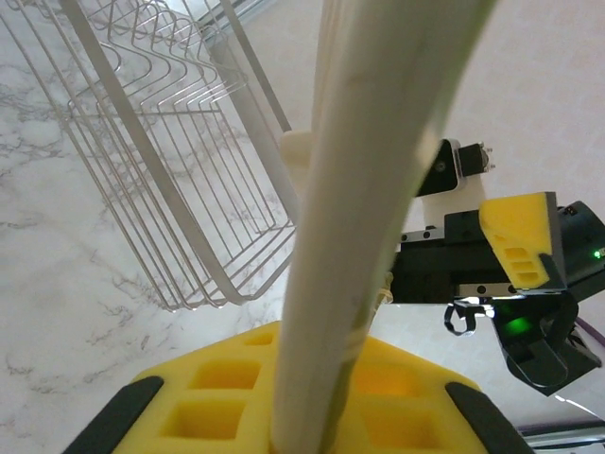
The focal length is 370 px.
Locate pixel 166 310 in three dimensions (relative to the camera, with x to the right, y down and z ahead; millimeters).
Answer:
(-134, 85, 368)

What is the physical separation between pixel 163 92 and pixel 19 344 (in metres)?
0.362

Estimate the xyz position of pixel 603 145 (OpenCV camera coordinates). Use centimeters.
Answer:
(47.2, -12.5, 57.2)

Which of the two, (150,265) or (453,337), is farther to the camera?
(453,337)

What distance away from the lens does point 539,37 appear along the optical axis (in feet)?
1.850

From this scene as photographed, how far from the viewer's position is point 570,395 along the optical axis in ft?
1.116

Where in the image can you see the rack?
[161, 161]

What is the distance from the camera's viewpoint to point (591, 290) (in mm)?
298

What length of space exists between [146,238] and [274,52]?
0.471m

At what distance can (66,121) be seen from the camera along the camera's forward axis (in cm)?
34.4

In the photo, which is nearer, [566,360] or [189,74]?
[566,360]

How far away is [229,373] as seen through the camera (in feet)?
0.235

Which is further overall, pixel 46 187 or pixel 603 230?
pixel 46 187

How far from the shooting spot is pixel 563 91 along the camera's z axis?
571 mm

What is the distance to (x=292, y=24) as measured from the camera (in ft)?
2.184

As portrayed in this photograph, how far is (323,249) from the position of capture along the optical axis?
0.045 m

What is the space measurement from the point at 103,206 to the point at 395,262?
0.891 feet

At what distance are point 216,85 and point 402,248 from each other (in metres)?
0.480
